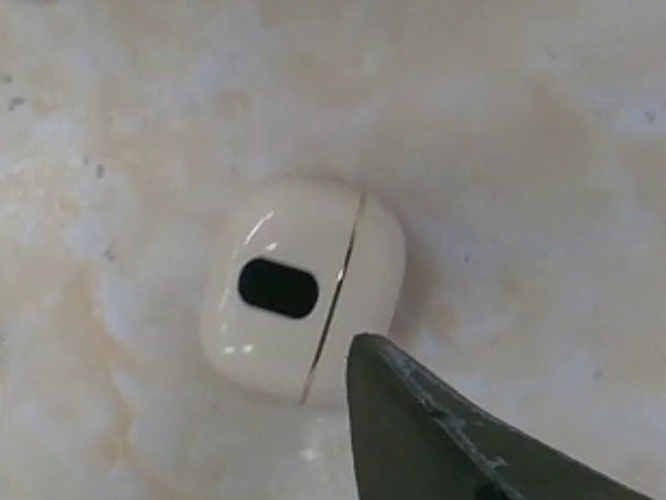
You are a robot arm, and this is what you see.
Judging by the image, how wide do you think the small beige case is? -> ~4.5 centimeters
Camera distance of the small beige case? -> ~21.8 centimeters
